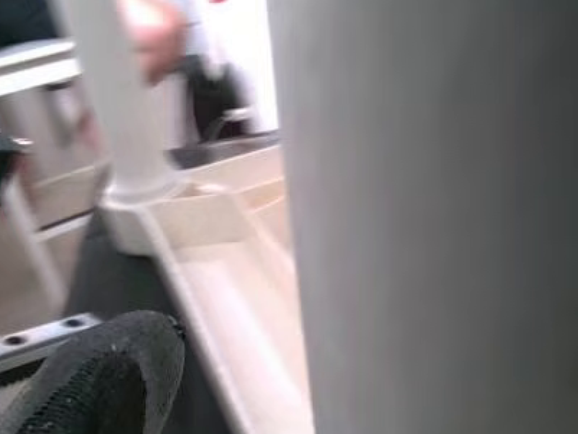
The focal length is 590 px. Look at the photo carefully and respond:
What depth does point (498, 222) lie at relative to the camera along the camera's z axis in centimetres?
4.1

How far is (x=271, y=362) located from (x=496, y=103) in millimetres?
242

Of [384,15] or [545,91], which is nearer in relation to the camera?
[545,91]

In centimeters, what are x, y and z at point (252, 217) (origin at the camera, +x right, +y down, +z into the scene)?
(-2.4, 0.0, 39.1)

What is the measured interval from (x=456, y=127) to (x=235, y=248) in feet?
1.121

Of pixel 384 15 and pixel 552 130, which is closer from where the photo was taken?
pixel 552 130

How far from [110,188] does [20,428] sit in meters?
0.368

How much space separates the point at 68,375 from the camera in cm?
7.2

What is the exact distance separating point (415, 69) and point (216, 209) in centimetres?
35.6

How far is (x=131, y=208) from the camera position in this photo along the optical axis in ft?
1.304

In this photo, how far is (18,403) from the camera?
0.069m

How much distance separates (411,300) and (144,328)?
5.2cm

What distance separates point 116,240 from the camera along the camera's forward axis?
43.9 cm

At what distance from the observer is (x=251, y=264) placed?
360 millimetres

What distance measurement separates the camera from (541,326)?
0.042 meters

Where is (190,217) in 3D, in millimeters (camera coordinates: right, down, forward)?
(-66, 0, 398)

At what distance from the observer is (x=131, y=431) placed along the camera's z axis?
0.247 feet

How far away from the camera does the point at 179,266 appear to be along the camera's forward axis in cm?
37.9

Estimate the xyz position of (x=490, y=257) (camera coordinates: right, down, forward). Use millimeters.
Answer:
(15, 3, 43)
